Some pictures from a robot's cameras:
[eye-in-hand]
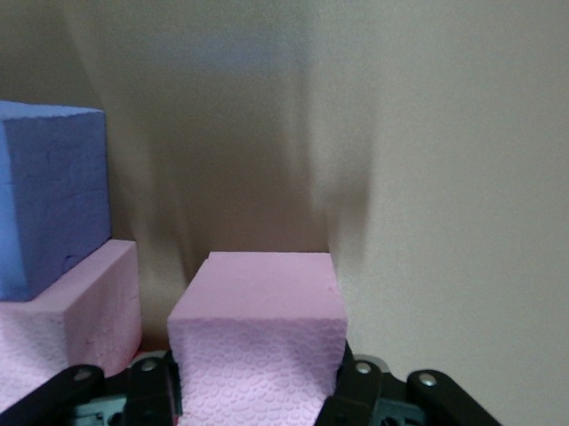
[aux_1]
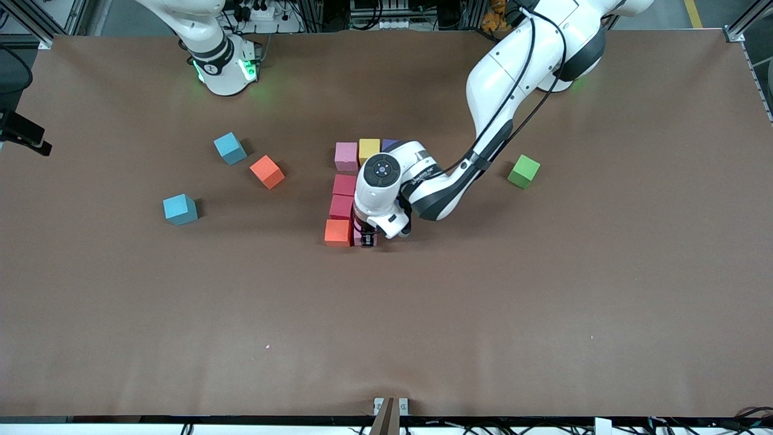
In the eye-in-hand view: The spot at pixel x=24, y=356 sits 4.5in from the camera.
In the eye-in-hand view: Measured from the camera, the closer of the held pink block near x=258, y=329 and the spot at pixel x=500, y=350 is the held pink block near x=258, y=329.
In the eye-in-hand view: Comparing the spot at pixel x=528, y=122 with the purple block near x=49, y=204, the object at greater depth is the spot at pixel x=528, y=122.
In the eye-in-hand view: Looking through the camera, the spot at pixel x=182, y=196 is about 6.3in away.
